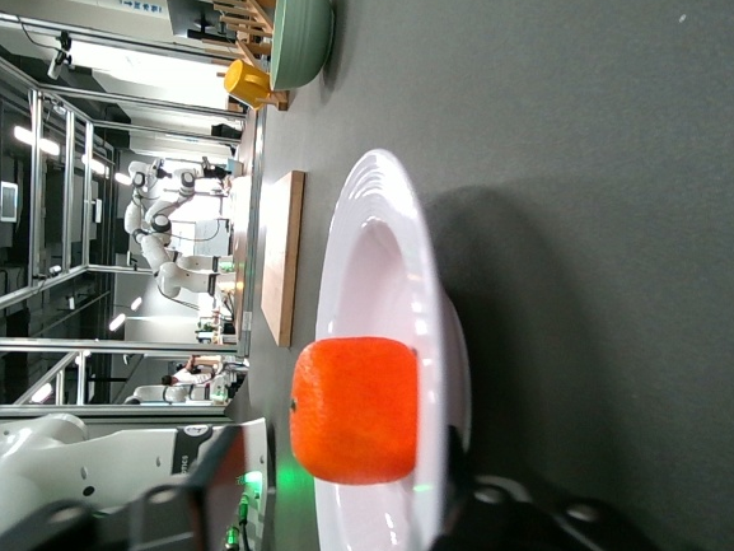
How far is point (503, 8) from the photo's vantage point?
19.4cm

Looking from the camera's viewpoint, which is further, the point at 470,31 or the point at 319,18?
the point at 319,18

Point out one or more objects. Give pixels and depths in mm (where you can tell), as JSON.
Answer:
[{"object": "orange", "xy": [355, 410], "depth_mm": 185}, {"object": "plate", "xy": [382, 228]}]

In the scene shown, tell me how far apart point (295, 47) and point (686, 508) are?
0.510 metres

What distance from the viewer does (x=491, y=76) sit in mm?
199

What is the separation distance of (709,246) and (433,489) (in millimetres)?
87

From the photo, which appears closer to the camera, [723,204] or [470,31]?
[723,204]

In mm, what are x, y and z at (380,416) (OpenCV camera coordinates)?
(5, 53, 185)

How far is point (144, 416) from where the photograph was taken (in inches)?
52.37

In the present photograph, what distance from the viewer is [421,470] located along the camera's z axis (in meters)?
0.136

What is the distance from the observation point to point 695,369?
106 mm

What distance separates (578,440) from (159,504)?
0.361 feet

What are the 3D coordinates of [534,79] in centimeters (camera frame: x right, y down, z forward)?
(5.8, -6.8, 17.1)

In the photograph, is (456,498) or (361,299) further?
(361,299)

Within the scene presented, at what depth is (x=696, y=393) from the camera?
0.105 meters

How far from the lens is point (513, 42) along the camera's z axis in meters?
0.185

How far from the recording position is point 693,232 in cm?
10.9

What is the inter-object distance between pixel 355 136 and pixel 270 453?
1.905 ft
